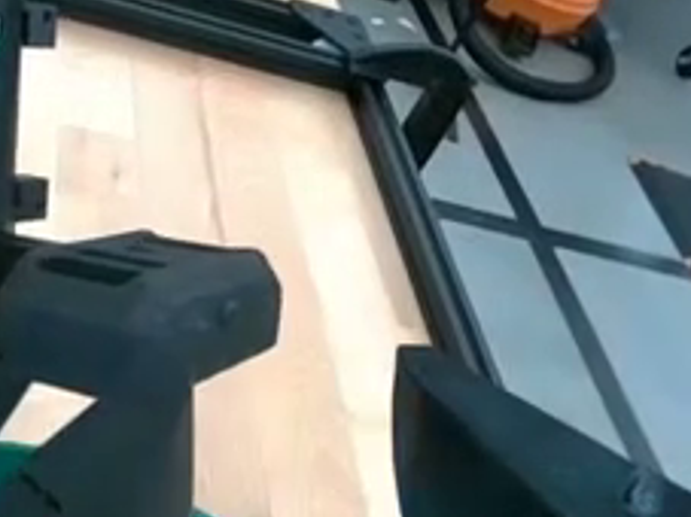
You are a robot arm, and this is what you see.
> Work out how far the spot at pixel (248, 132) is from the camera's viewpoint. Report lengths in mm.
About 609 mm
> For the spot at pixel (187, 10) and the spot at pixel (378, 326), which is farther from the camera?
The spot at pixel (187, 10)
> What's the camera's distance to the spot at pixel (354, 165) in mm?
About 637 mm
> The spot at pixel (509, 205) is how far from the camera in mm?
About 2481 mm
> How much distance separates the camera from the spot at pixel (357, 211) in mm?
About 602 mm
